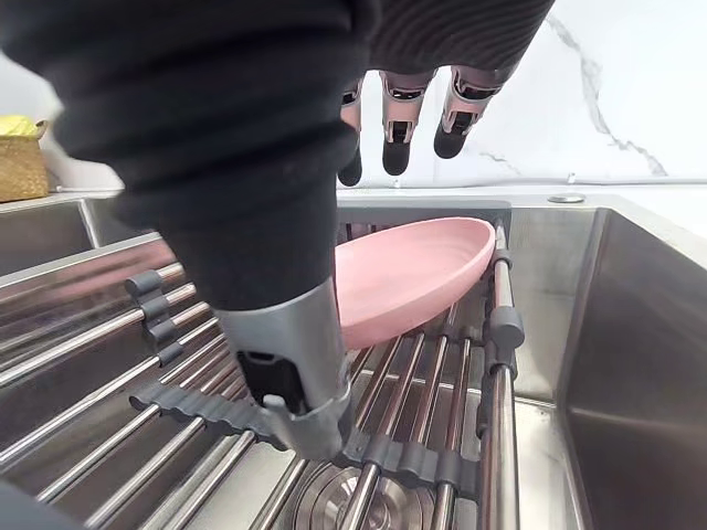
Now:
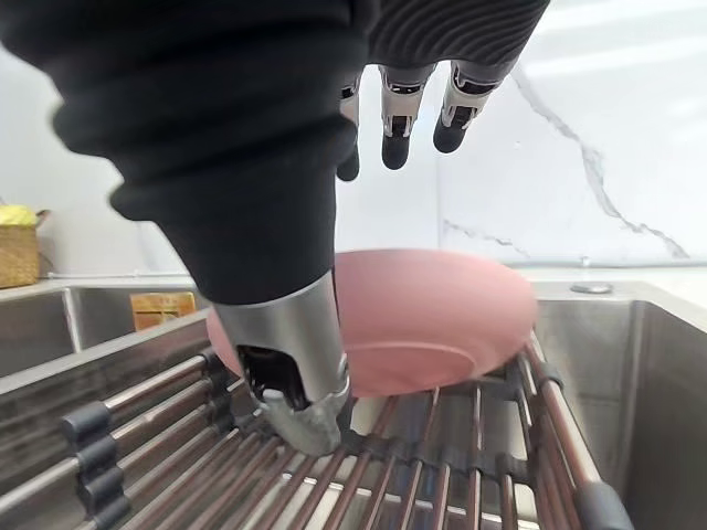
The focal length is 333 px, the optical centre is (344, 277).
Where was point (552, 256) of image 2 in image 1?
[541, 172]
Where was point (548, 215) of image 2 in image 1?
[542, 131]
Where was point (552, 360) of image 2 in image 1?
[523, 261]
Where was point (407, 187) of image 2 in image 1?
hidden
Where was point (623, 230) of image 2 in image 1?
[610, 147]
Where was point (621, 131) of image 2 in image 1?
[624, 43]
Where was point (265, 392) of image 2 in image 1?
on the gripper
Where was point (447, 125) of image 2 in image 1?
on the gripper
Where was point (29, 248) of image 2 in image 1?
[35, 161]
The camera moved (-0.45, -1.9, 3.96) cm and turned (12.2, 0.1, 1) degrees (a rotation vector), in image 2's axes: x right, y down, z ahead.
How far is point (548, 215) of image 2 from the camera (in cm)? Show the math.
Match in image 1: (542, 131)
Lens distortion: small
With the camera's turn undone = (542, 131) rotated by (-12.2, -0.1, -1) degrees = (526, 206)
Parallax in x = 526 - 548 = -22 px
Pixels from centre = 526 - 344 = 182 px
Depth = (focal length · move right - pixels from centre · move ahead) / parallax = (333 · (-0.45) - 182 · 3.96) / (-22) = (-149.85 - 720.72) / (-22) = -870.57 / (-22) = 39.6 cm
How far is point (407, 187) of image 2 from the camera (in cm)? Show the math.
Match in image 1: hidden, so can't triangulate
Estimated depth ≈ 45.4 cm
